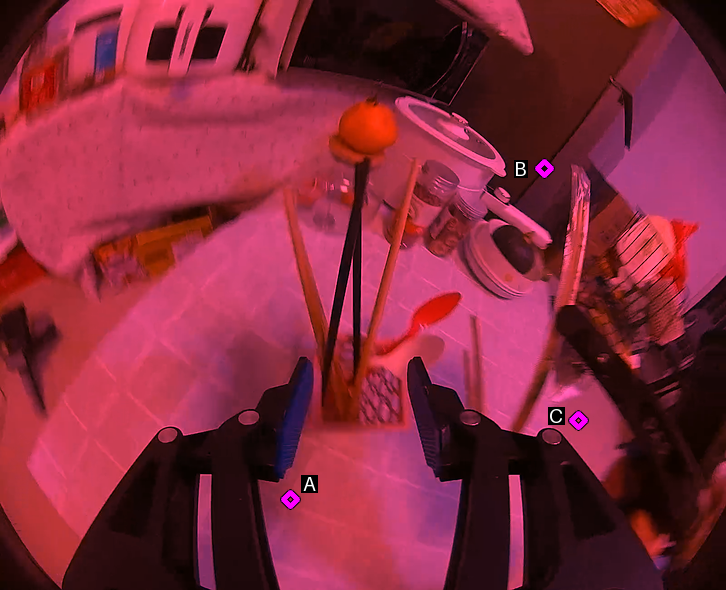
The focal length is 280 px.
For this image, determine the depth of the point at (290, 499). 8.4 inches
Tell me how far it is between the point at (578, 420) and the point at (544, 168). 37.1 inches
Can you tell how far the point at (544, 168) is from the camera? 23.4 inches
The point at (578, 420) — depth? 31.0 inches
